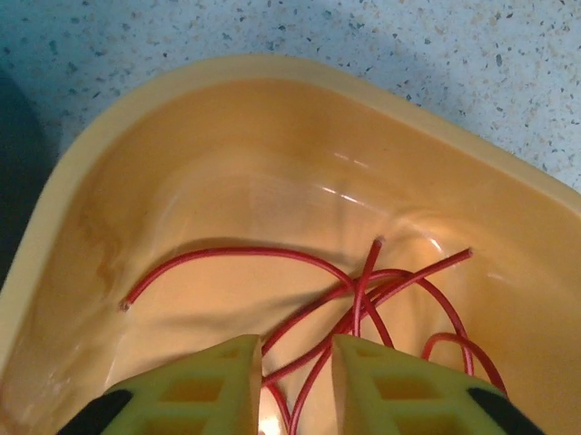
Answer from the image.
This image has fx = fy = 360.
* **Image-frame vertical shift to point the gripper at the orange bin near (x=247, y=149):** up
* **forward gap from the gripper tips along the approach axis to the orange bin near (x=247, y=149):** 2.0 inches
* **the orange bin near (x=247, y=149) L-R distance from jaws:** 0.7 inches left
